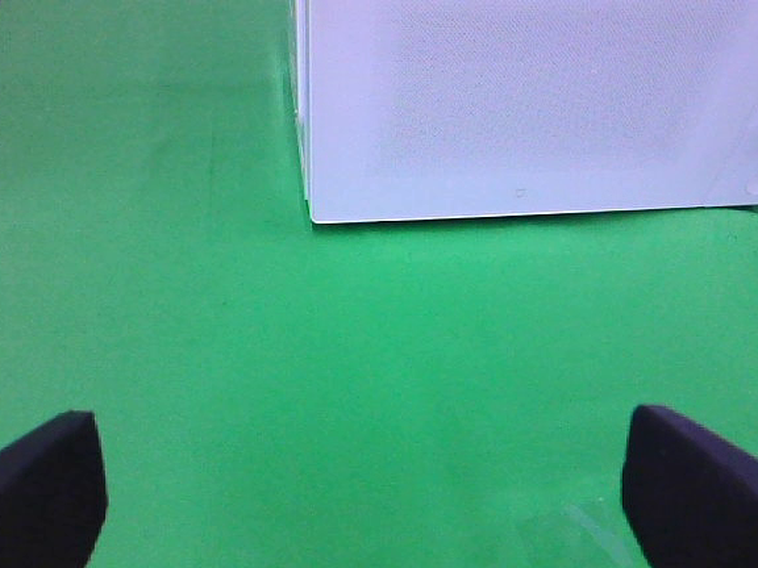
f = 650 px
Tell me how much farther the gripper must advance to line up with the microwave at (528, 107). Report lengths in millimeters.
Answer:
The remaining forward travel before the fingers are even with the microwave at (528, 107) is 398 mm.
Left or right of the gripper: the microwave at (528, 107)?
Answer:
In the photo, the microwave at (528, 107) is found to the right of the gripper.
